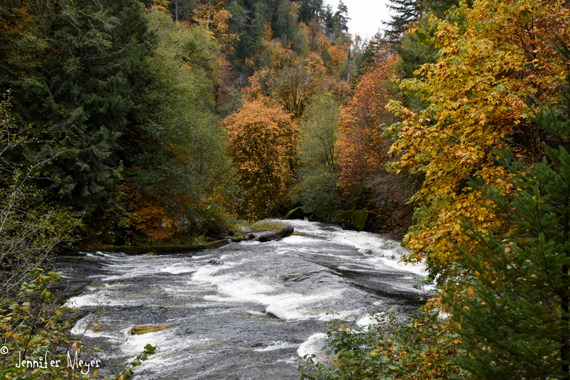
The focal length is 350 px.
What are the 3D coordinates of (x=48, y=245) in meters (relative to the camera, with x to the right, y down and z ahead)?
(-3.52, 0.82, 5.23)

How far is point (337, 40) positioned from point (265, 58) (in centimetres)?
2153

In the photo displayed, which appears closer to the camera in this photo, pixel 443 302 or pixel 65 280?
pixel 443 302

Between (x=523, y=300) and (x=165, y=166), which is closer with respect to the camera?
(x=523, y=300)

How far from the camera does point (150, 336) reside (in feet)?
22.5

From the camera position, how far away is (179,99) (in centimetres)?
1866

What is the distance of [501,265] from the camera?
2258mm

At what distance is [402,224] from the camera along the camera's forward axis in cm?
1886

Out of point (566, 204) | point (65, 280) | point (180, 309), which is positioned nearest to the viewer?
point (566, 204)

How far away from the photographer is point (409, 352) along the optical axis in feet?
15.3

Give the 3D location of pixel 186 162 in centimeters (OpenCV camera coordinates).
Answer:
(-546, -152, 1948)

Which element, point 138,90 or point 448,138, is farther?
point 138,90

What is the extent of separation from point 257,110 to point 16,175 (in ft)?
82.3

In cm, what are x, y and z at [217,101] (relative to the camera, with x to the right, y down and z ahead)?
(-875, -1152, 4547)

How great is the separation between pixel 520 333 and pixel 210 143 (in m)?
19.1

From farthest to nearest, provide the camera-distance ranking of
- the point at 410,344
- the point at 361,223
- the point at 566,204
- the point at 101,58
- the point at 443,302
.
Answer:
the point at 361,223 → the point at 101,58 → the point at 410,344 → the point at 443,302 → the point at 566,204

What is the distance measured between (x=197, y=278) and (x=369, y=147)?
45.3ft

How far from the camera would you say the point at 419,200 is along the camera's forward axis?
13680mm

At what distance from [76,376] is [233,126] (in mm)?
28418

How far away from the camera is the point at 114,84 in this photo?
631 inches

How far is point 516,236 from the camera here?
2465 millimetres

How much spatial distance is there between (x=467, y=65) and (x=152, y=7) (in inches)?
1391

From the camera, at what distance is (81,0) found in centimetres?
1493
